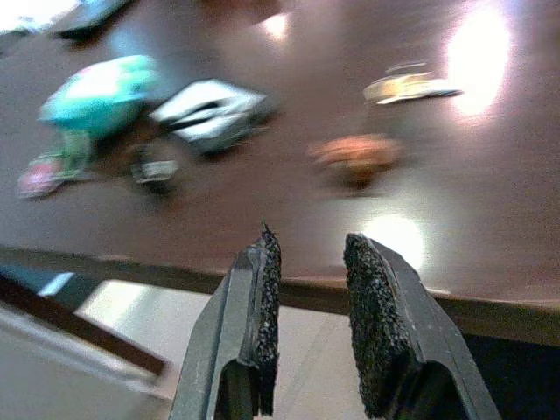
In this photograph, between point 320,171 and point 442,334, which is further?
point 320,171

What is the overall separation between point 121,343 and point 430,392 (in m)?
0.989

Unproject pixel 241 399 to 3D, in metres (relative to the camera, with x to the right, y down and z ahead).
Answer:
(-0.007, 0.038, 0.067)

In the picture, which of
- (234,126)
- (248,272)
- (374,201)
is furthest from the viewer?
(234,126)

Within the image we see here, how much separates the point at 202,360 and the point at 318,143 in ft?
0.423

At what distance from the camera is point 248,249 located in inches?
3.93

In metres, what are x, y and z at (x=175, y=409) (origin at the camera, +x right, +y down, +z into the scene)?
(-0.018, 0.037, 0.061)

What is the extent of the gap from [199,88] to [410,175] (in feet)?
0.554

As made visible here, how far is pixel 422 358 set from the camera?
64mm

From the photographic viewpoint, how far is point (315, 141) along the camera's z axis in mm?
176

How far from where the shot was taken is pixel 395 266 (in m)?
0.086

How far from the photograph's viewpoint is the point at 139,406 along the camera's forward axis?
850 millimetres

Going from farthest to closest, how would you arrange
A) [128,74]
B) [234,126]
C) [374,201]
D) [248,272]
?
1. [128,74]
2. [234,126]
3. [374,201]
4. [248,272]

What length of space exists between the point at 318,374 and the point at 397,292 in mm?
790

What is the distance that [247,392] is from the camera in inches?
2.66

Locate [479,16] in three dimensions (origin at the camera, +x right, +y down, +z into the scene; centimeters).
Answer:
(12.4, -11.6, 20.5)

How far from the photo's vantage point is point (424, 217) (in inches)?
5.25

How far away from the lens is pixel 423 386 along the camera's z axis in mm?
67

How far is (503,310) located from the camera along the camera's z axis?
106 millimetres

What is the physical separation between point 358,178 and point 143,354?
94.4cm

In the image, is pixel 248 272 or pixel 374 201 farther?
pixel 374 201

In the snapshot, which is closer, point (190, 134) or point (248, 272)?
point (248, 272)

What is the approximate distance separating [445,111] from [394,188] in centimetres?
4.9
